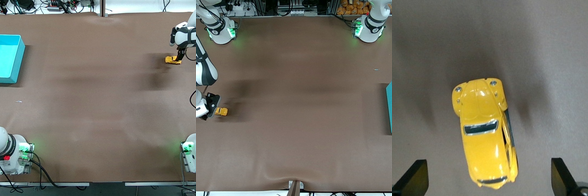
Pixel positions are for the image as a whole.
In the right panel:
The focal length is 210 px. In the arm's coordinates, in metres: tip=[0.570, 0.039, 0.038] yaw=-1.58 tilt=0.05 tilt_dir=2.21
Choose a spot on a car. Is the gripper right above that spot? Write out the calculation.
Car: pixel (484, 133)
Going straight down, the gripper lands at: (490, 160)
Offset right in the picture ≈ -0.003 m
Offset up in the picture ≈ 0.023 m
Picture right, in the arm's axes = (cos(yaw), sin(yaw)) = (cos(-1.58), sin(-1.58)) = (-0.009, -1.000)
Picture up, in the arm's axes = (-sin(yaw), cos(yaw)) = (1.000, -0.009)
Move = offset right · picture right + offset up · picture up = -0.003 · (-0.009, -1.000) + 0.023 · (1.000, -0.009) = (0.023, 0.003) m
New position = tip + move = (0.570, 0.039) + (0.023, 0.003) = (0.593, 0.042) m
Length of the move = √(0.023² + 0.003²) = 0.023 m
Lined up (within 0.02 m)? 0.023 ≥ 0.02, so no
